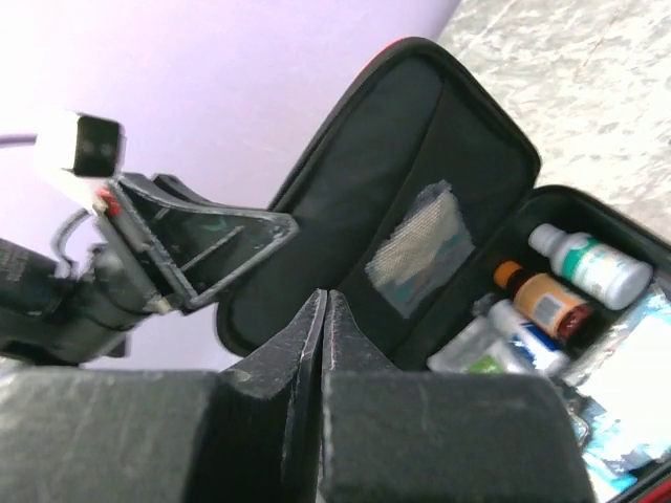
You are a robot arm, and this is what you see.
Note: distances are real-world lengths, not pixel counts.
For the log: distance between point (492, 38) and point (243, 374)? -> Around 682 millimetres, point to point.
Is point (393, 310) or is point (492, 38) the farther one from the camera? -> point (492, 38)
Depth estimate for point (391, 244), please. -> That's 325 millimetres.
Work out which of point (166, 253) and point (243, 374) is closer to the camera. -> Point (243, 374) is closest.
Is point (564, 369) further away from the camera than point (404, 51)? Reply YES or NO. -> YES
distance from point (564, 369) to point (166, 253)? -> Best guess: 344 millimetres.
